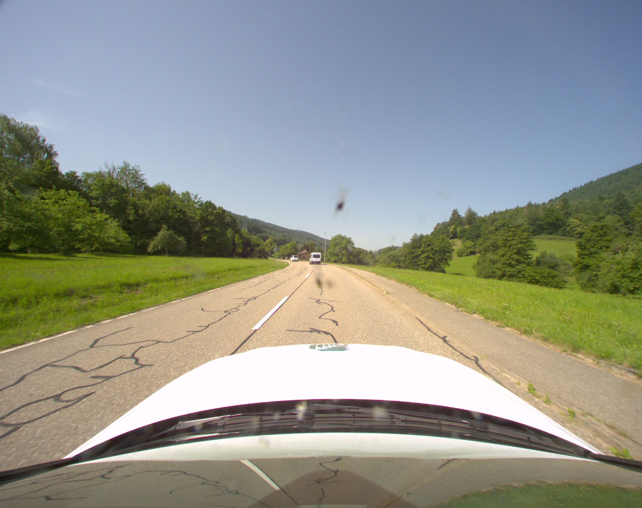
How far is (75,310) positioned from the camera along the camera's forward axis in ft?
20.4

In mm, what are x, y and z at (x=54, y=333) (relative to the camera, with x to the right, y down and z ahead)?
(-5328, 1571, 4718)

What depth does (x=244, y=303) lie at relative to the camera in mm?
7825

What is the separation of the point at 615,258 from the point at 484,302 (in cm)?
2163

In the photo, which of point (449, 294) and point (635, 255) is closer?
point (449, 294)

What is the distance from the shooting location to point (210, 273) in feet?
48.9

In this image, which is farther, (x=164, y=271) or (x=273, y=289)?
(x=164, y=271)

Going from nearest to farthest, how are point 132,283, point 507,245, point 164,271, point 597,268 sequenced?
point 132,283
point 164,271
point 597,268
point 507,245

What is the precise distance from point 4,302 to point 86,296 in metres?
1.71

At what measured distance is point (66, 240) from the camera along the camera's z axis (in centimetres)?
2713

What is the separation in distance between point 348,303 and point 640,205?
67.1m

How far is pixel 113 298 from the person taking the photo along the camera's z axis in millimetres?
7657

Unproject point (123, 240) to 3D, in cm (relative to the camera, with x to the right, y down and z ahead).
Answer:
(-3025, -182, 3596)

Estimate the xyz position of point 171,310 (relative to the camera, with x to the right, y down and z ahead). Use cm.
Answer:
(-436, 162, 680)

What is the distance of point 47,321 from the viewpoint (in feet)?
17.4

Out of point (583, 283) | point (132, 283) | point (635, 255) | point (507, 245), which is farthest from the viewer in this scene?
point (507, 245)

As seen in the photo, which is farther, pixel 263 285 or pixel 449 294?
pixel 263 285

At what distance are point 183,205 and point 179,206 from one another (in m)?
3.63

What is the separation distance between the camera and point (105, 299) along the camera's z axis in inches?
290

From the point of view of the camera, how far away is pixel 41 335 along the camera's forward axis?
459 cm

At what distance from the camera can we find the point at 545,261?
76.6 m

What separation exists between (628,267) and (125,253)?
212 feet

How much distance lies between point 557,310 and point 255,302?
815 centimetres
